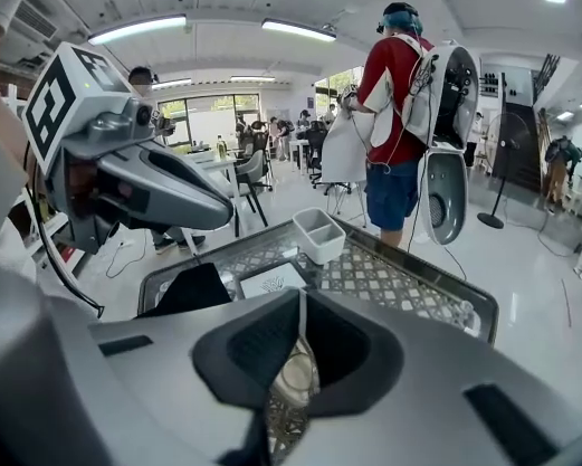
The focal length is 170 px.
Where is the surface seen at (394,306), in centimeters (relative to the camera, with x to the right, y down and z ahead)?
(20.3, 15.4, 29.1)

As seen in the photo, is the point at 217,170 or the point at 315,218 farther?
the point at 217,170

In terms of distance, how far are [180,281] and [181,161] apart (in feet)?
1.018

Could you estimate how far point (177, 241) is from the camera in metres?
1.588

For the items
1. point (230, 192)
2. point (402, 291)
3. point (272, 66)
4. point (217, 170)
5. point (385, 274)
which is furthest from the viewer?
point (272, 66)

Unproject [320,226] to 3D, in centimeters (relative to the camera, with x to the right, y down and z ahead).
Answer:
(8.3, -1.9, 47.5)

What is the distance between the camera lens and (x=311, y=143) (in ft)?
8.907

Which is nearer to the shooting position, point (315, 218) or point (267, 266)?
point (267, 266)

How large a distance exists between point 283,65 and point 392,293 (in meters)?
5.013

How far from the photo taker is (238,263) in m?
0.441

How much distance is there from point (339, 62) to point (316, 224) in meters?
4.768

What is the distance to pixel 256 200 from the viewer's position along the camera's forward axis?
5.280 ft

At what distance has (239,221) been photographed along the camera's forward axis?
1.620m

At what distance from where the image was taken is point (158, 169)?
10.0 centimetres

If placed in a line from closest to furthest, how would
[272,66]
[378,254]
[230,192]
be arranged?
1. [378,254]
2. [230,192]
3. [272,66]

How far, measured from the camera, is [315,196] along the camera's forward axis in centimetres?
247.5

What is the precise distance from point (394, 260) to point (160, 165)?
1.566ft

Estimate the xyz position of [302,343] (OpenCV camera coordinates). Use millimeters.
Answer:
(15, 170, 238)

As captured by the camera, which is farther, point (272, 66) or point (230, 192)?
point (272, 66)

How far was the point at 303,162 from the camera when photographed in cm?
372.4

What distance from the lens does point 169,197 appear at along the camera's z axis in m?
0.099

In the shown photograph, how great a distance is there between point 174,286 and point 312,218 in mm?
379

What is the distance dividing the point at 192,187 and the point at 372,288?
370mm
